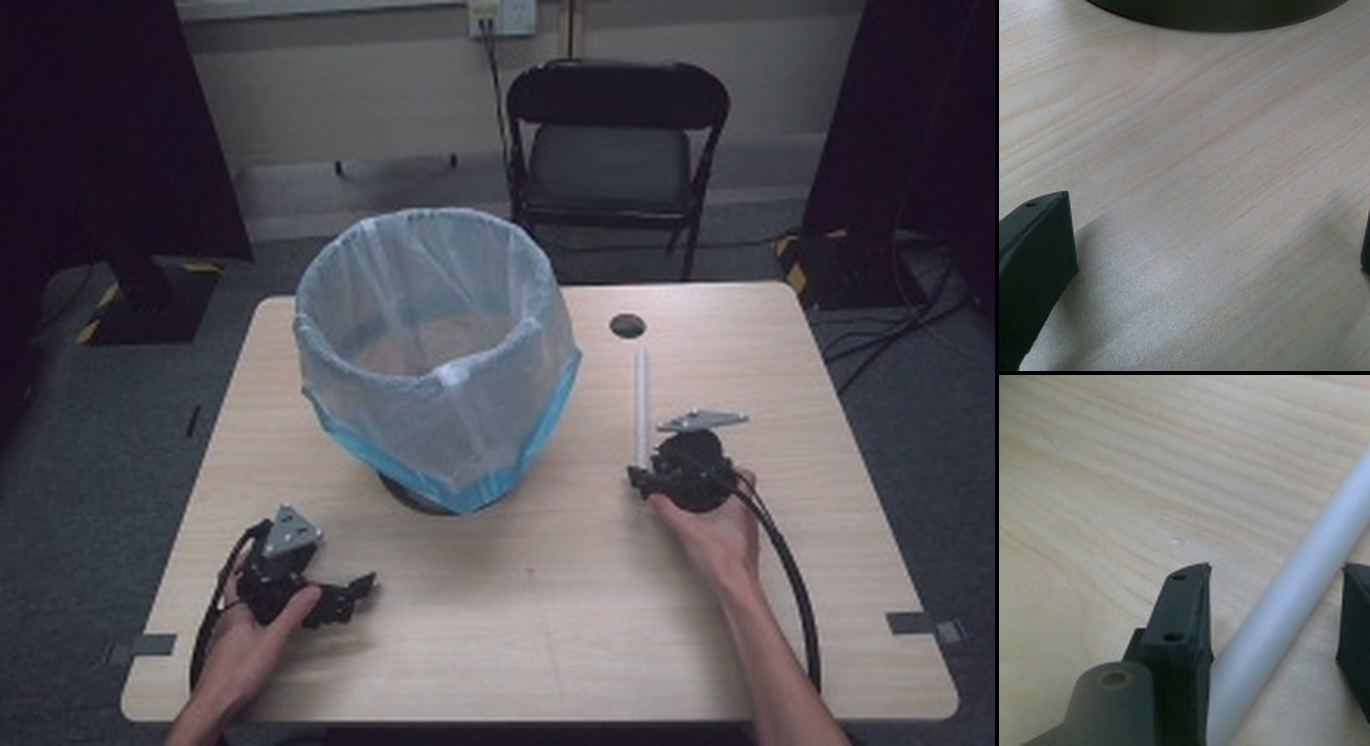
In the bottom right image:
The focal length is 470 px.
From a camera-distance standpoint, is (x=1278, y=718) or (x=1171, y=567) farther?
(x=1171, y=567)

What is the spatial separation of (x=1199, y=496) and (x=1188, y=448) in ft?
0.063

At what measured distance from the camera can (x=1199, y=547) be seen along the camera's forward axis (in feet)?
0.430

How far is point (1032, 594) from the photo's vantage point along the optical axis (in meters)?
0.134

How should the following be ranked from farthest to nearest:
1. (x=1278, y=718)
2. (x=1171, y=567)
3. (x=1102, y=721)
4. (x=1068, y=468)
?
(x=1068, y=468)
(x=1171, y=567)
(x=1278, y=718)
(x=1102, y=721)

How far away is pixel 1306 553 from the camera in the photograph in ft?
0.393

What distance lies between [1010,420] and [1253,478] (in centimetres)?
8.9

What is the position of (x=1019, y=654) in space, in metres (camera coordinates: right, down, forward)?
(-0.043, 0.025, 0.126)

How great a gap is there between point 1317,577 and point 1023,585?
0.081m

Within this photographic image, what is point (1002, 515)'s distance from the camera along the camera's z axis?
0.491 feet

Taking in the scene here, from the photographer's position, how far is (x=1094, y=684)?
0.068m

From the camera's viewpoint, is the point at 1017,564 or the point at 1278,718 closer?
the point at 1278,718

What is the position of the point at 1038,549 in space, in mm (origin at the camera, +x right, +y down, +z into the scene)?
(-42, -3, 141)

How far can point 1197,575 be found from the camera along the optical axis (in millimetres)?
93

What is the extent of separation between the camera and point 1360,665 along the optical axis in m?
0.083

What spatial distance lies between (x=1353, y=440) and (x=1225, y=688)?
0.087m

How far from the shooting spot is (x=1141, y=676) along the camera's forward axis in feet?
0.227

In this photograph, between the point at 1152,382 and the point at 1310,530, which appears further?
the point at 1152,382

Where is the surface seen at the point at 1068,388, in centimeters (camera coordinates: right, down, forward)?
(-4.1, -6.1, 17.3)

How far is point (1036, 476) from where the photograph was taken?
6.11 inches

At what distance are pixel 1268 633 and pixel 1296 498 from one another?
0.044 metres

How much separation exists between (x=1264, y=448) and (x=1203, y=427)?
22mm

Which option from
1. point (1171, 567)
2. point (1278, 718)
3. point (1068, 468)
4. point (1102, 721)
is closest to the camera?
point (1102, 721)
